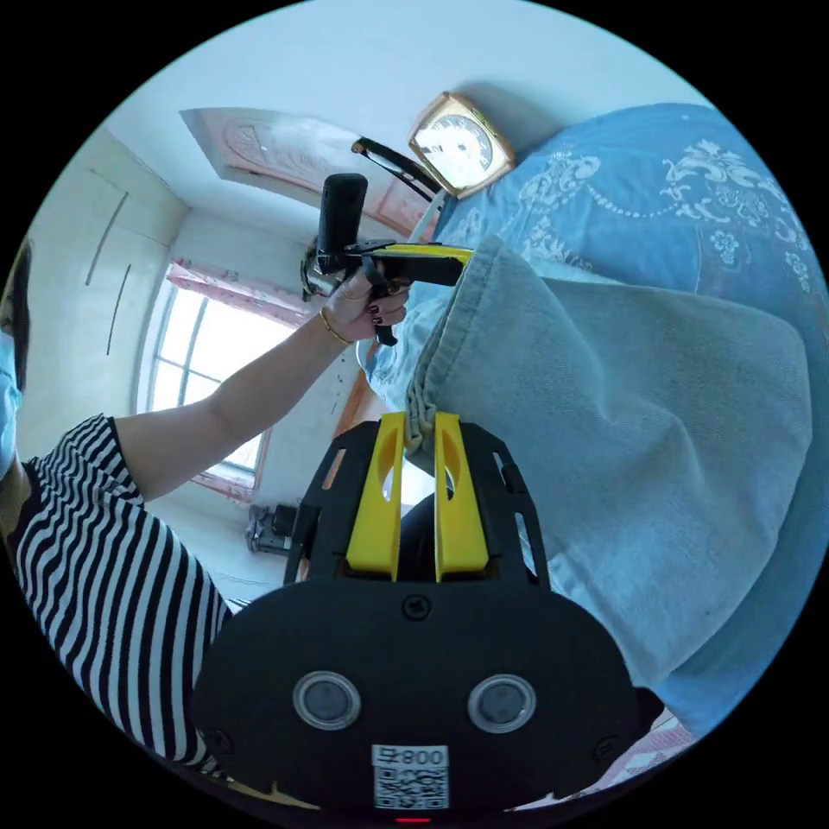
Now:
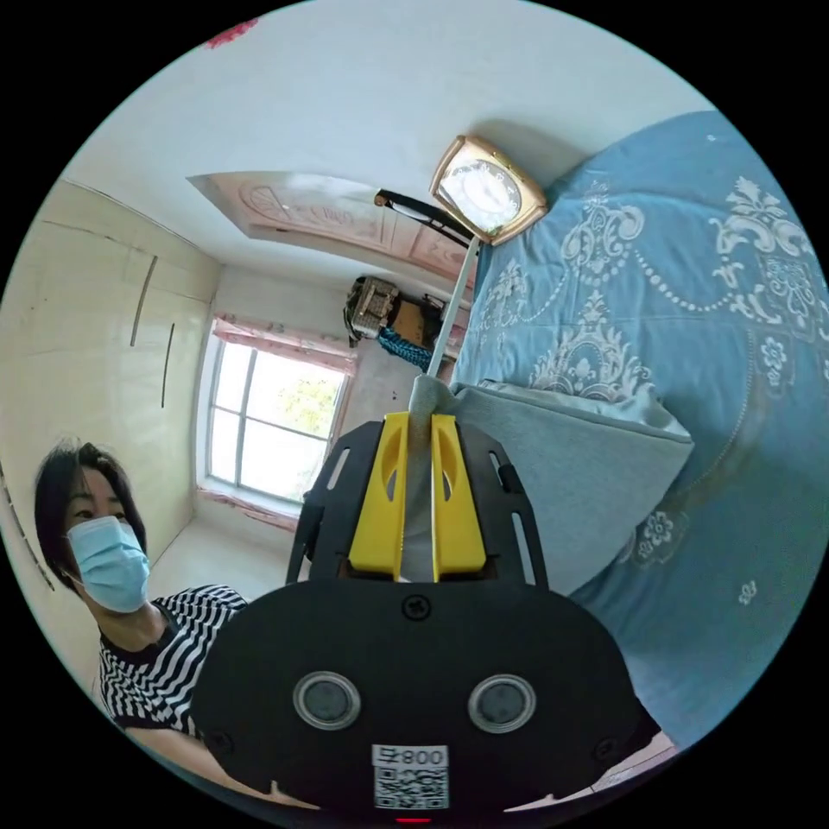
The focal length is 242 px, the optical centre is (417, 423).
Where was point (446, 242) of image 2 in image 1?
[416, 199]
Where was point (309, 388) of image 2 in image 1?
[256, 342]
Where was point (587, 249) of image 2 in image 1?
[543, 189]
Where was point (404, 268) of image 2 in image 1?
[370, 224]
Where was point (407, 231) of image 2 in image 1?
[378, 185]
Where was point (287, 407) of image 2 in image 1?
[232, 361]
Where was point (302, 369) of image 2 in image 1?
[251, 321]
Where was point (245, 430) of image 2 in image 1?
[187, 385]
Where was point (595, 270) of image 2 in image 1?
[547, 203]
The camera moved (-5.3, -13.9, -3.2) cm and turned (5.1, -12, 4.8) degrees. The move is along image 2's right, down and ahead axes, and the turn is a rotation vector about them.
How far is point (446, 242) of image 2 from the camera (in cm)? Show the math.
Same point in image 1: (416, 199)
Lens distortion: too large to triangulate
Estimated depth: about 119.0 cm
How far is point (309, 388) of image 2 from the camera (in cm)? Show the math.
Same point in image 1: (256, 342)
Lens distortion: too large to triangulate
Estimated depth: about 290.2 cm
